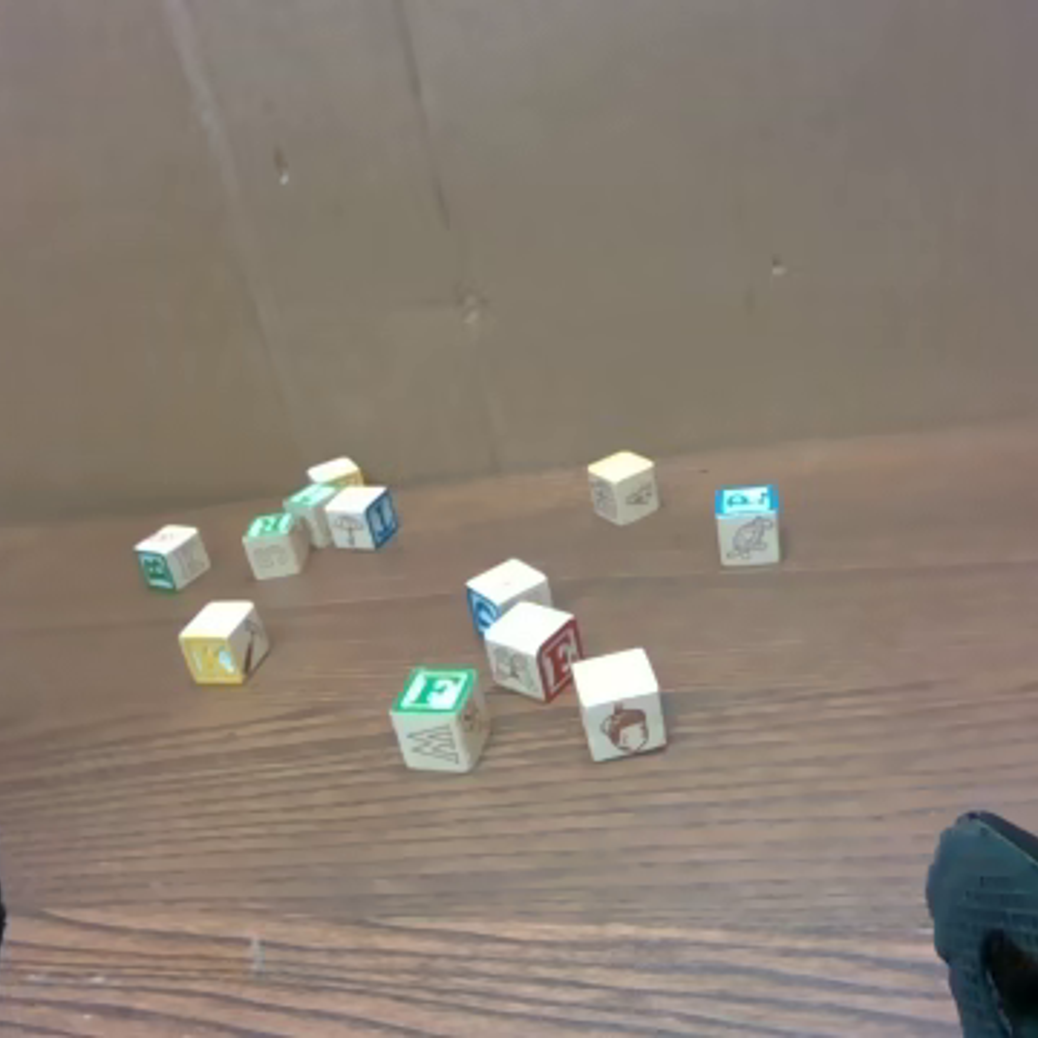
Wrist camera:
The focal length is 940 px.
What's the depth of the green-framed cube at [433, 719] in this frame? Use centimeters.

Approx. 37.8 centimeters.

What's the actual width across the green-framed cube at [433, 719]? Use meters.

Approx. 0.039 meters.

